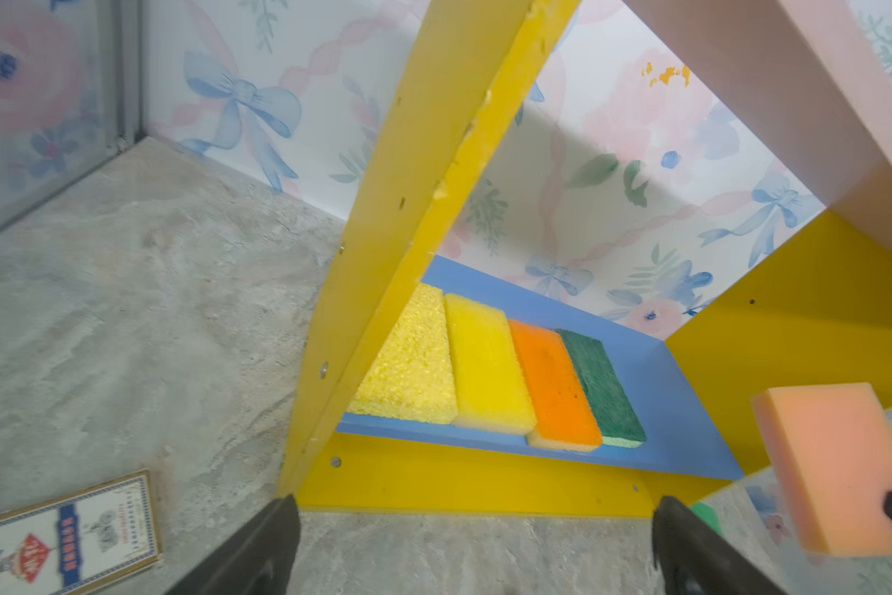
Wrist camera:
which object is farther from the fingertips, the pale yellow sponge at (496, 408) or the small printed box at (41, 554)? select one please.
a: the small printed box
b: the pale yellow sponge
a
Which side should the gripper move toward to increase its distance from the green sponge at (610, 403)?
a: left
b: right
a
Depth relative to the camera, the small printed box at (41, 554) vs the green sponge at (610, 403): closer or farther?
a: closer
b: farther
a
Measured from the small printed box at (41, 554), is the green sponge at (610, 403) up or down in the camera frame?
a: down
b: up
b
